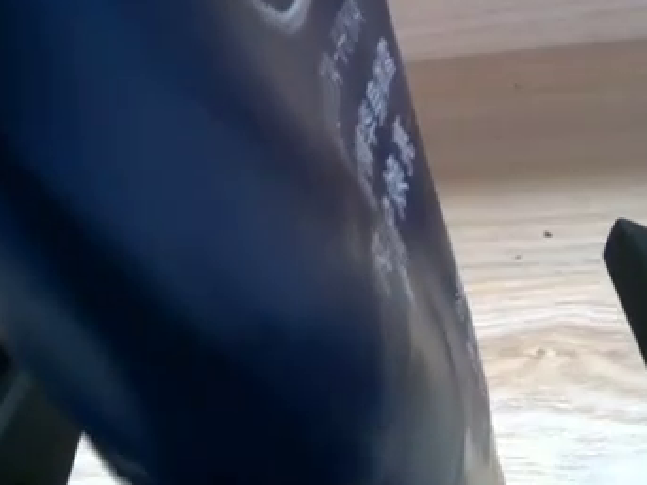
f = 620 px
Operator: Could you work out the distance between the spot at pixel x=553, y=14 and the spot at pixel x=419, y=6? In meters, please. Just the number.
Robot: 0.072
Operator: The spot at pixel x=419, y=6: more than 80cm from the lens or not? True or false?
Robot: false
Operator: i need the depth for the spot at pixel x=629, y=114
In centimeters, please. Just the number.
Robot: 28.8
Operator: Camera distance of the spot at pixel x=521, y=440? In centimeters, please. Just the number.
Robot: 17.8
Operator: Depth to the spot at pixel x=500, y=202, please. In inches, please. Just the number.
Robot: 10.1
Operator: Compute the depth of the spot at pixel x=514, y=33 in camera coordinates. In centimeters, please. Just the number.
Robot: 34.4
